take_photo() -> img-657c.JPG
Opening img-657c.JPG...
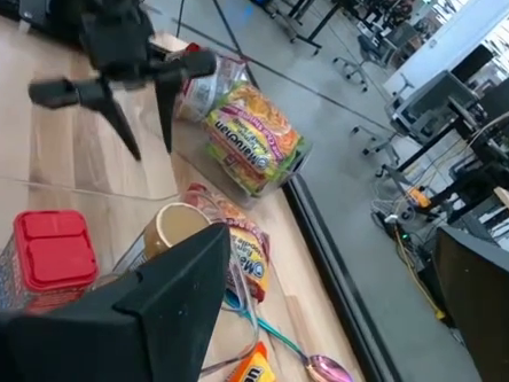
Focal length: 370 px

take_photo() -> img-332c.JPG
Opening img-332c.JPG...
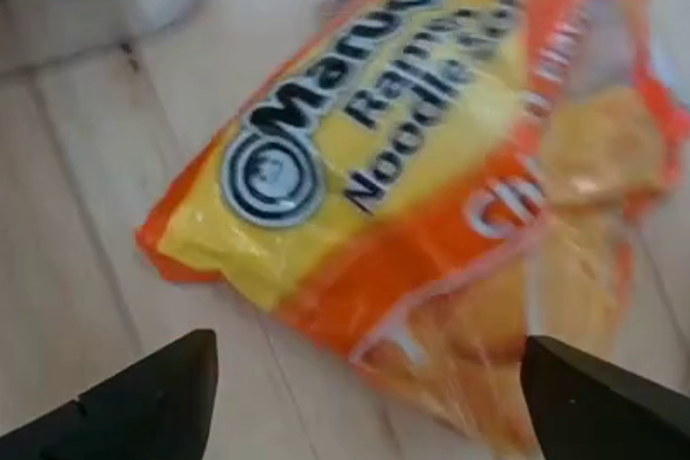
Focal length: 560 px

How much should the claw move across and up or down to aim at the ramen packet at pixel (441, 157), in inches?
Translate 0.6 inches right and 1.4 inches up.
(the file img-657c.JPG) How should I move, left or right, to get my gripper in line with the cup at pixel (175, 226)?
Left, as far as I can tell.
